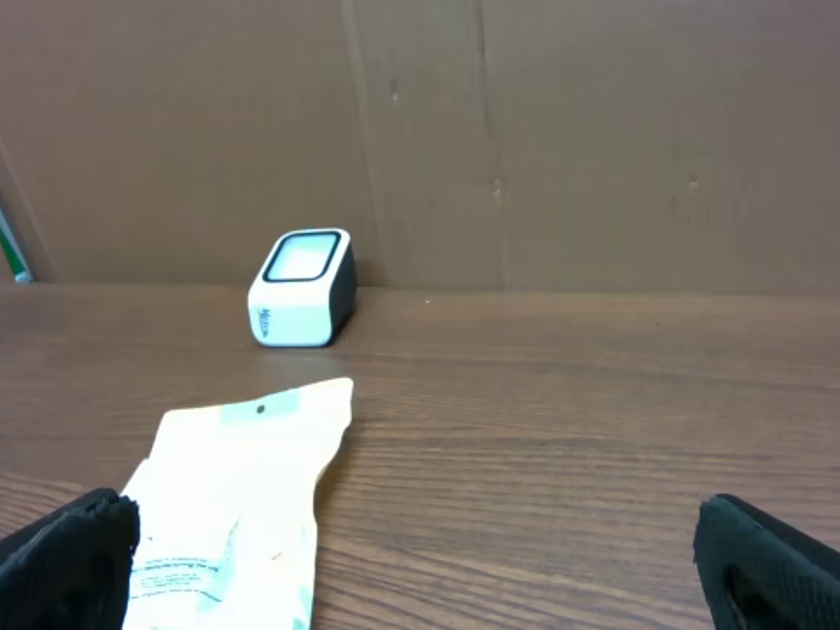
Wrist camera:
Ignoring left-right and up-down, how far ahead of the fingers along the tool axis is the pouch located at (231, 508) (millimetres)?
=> Something like 187 millimetres.
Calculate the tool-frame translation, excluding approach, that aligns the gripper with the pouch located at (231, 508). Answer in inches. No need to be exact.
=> Shift 5 inches left and 7 inches down.
